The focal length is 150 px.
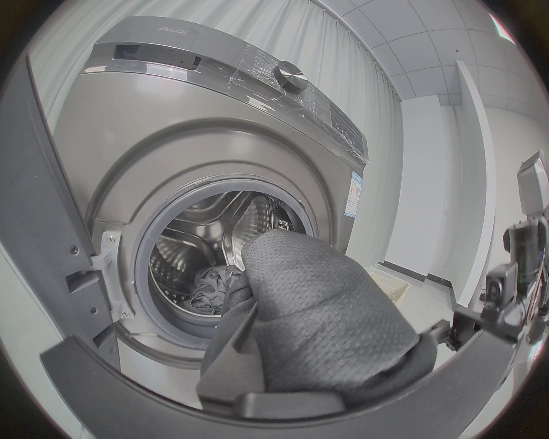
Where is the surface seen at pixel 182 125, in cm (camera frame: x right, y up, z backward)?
(-10.2, 10.5, -13.3)

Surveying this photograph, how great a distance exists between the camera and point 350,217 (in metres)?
0.36

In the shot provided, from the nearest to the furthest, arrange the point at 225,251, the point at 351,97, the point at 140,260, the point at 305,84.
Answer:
the point at 140,260, the point at 305,84, the point at 225,251, the point at 351,97

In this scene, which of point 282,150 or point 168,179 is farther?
point 282,150

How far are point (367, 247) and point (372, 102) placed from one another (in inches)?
63.64

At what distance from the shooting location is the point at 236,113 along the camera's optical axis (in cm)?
16.1

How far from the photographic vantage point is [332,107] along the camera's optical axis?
25.3cm

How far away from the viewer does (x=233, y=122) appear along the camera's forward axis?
0.16m

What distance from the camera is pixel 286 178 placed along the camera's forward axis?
23.6 cm

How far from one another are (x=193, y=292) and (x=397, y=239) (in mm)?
2575

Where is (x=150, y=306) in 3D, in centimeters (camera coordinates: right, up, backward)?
(-17.2, -12.2, -15.2)

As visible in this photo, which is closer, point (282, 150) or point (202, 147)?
point (202, 147)

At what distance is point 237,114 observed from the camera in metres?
0.16

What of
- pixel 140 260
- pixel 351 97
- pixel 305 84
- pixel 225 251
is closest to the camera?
pixel 140 260

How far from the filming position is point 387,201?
1608 mm

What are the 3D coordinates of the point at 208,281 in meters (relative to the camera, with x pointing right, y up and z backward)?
(-0.158, -0.152, -0.331)

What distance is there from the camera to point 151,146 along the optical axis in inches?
4.87

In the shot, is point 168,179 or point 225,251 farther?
point 225,251

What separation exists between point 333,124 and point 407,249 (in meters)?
2.43

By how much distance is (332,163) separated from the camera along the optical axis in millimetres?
275

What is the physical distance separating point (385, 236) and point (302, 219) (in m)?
2.16

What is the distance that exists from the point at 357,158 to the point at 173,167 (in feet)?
1.24

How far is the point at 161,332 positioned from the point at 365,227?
1675mm
